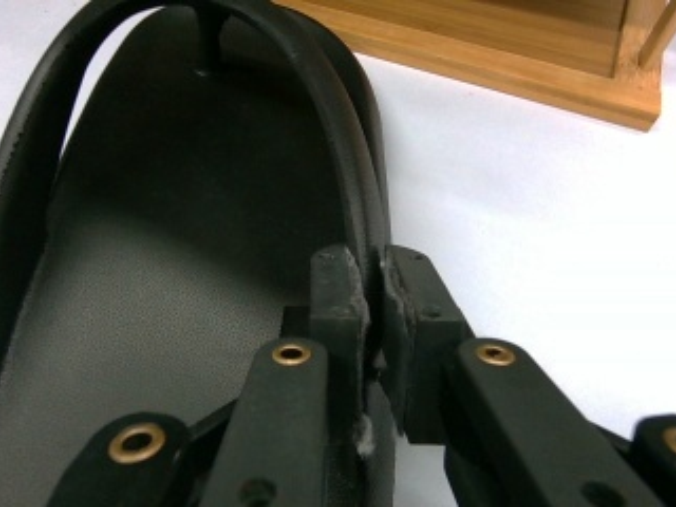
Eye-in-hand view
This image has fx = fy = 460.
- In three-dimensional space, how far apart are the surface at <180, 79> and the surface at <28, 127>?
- about 6.4 centimeters
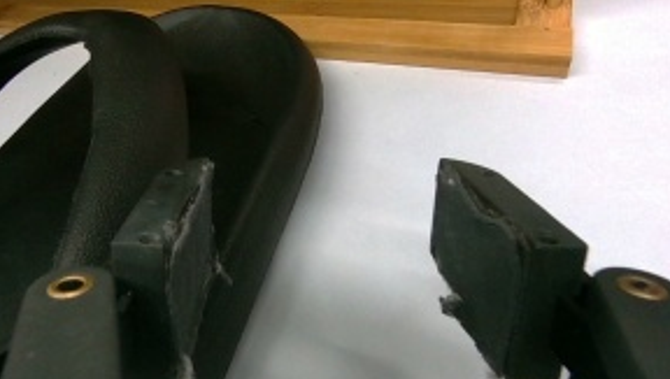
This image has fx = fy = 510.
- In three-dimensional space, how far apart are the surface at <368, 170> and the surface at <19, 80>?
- about 19.4 centimeters
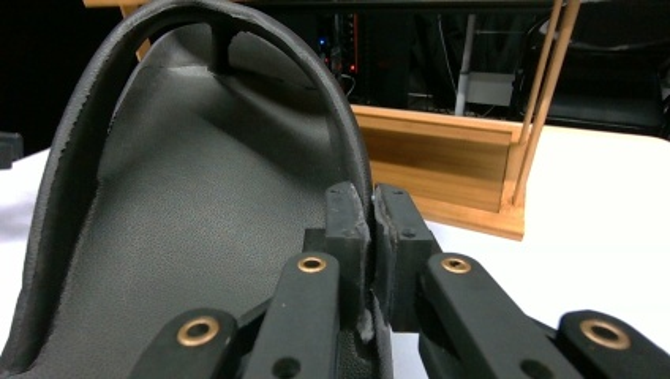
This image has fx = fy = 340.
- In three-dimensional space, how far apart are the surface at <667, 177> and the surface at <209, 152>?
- about 42.9 centimeters
